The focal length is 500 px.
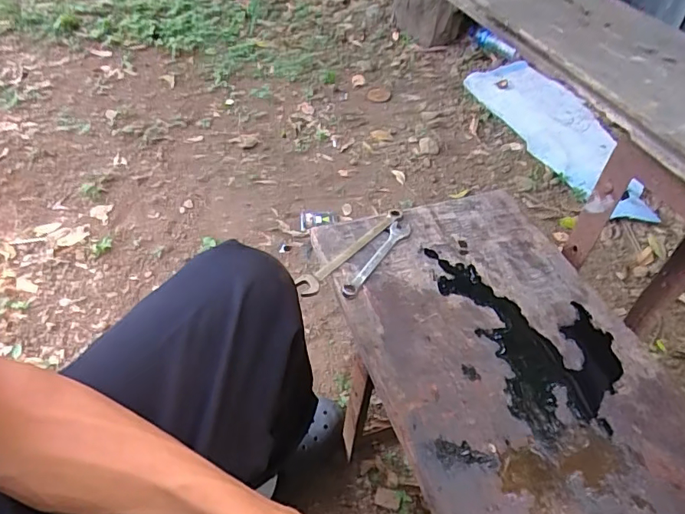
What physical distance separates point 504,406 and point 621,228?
1013 mm

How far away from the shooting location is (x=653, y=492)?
43.0cm

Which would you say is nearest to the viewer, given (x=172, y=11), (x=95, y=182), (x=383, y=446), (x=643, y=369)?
(x=643, y=369)

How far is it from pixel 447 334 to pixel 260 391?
0.702 ft

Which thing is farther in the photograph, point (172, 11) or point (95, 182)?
point (172, 11)

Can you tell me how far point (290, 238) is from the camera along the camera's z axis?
4.041 feet

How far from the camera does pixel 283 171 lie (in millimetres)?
1408

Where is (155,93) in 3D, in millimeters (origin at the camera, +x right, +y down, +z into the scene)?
(-586, -513, 1568)

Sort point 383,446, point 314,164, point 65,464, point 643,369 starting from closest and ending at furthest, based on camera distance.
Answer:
point 65,464
point 643,369
point 383,446
point 314,164

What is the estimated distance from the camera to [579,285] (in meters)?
0.582

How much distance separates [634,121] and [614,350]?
0.773 feet

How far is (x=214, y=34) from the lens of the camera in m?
1.680

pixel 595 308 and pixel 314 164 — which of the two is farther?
pixel 314 164

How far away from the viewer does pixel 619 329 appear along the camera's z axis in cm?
54.7

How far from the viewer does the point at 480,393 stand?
49.0cm

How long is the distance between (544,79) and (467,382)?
1.458 m

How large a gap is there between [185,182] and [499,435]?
109.9 cm

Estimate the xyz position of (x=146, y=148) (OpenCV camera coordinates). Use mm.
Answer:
(-542, -300, 1382)

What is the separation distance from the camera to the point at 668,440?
0.461 m

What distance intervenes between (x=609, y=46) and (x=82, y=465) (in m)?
0.679

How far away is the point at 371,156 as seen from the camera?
1.477 meters

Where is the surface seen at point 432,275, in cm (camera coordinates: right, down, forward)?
(10.7, 2.2, 59.2)

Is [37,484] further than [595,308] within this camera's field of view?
No
